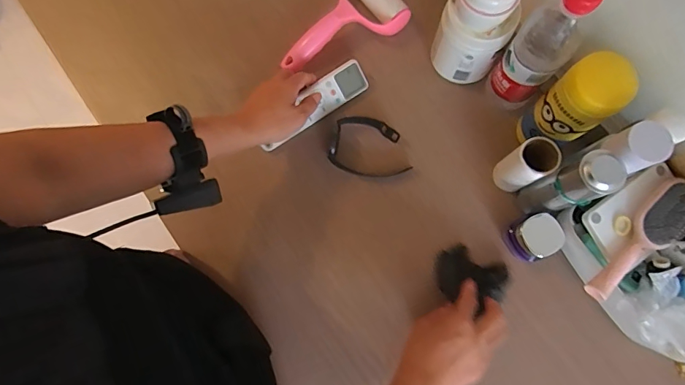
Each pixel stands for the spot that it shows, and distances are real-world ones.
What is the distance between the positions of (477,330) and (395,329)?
114mm

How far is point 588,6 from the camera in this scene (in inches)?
14.84

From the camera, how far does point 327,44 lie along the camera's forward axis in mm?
589

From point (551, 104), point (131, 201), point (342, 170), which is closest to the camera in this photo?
point (131, 201)

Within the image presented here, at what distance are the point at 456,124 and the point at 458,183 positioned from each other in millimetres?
85

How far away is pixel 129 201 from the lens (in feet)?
1.375

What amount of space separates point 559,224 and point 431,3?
423mm

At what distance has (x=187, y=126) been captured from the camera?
41.2cm

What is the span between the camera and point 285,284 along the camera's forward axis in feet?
1.782

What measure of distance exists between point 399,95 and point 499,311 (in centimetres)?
31.4

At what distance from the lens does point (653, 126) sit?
0.389m

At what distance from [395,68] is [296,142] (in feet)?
0.600

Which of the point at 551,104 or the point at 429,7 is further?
the point at 429,7

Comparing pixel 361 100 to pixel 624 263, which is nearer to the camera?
pixel 624 263

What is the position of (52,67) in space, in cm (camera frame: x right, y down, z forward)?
(-113.5, -48.9, 163.1)

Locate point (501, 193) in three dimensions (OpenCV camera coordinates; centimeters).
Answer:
(21.5, 0.2, 56.3)

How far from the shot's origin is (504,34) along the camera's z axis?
1.599ft

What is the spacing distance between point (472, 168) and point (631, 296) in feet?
0.761

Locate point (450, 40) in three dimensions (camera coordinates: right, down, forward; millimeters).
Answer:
(138, -193, 528)

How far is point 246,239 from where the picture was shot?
551 millimetres

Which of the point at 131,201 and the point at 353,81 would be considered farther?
the point at 353,81

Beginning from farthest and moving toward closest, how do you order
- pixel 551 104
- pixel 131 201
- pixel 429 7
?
pixel 429 7
pixel 551 104
pixel 131 201

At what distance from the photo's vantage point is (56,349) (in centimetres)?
18.2
